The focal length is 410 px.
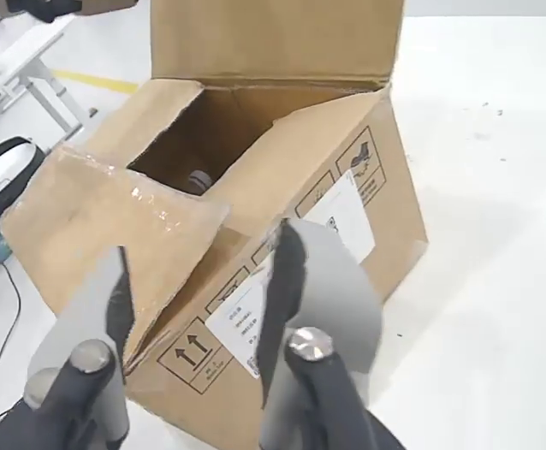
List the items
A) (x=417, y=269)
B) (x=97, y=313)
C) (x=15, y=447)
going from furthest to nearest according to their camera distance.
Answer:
1. (x=417, y=269)
2. (x=97, y=313)
3. (x=15, y=447)

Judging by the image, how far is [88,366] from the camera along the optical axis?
7.3 centimetres

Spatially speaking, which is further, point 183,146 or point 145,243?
point 183,146

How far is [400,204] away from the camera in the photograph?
317 mm

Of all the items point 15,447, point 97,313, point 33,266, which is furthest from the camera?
point 33,266

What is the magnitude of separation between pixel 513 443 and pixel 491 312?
3.57 inches

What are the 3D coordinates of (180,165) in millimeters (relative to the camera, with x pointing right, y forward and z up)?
(-103, 441, 65)

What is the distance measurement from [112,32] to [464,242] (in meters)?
4.51

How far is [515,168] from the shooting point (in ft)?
1.26

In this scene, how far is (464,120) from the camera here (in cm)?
44.8

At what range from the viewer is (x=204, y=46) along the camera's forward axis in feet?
1.31

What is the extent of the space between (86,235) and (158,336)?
108 mm

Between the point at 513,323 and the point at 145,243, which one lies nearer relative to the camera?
the point at 145,243

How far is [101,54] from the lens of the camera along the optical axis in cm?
368.1

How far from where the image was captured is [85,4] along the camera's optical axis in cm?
30.8

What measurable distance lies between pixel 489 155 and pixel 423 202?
73 mm

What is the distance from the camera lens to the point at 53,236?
11.57 inches

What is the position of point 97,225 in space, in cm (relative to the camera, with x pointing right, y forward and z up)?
(-12.3, 27.2, 0.0)

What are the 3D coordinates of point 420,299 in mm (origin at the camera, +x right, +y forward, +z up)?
(115, 344, -59)

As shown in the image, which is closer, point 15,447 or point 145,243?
point 15,447

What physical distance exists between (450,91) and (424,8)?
1.58 metres

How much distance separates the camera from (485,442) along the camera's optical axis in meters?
0.26

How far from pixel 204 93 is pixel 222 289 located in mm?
253
